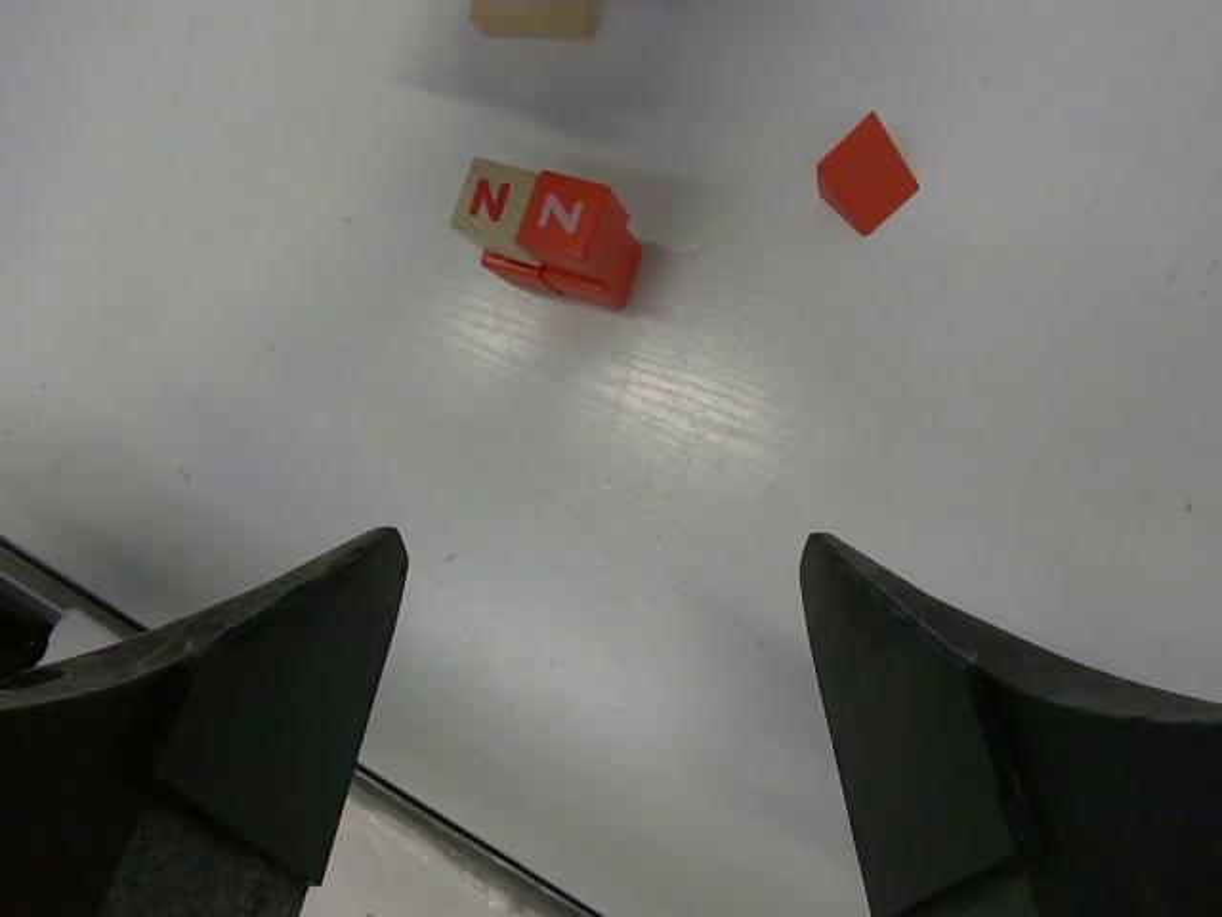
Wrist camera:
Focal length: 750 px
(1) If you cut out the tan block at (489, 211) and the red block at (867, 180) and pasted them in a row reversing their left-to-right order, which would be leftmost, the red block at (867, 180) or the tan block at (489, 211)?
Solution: The red block
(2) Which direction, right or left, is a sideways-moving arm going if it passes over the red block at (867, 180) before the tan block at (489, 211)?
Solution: Left
